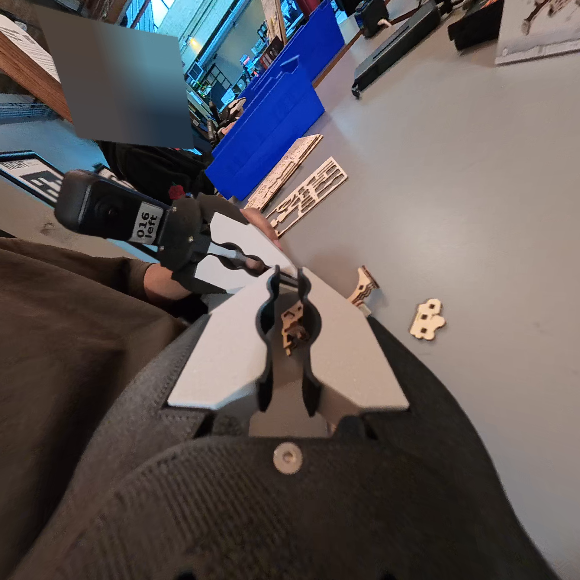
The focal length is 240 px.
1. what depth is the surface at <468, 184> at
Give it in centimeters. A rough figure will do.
That's 18 centimeters.
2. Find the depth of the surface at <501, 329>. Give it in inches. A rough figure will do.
Maybe 5 inches.
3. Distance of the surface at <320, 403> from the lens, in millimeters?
73 millimeters or so.
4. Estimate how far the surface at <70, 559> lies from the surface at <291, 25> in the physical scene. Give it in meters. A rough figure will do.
The distance is about 5.40 meters.
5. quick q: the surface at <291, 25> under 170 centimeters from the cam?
No
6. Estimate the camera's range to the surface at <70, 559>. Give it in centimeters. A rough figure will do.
Its depth is about 4 centimeters.
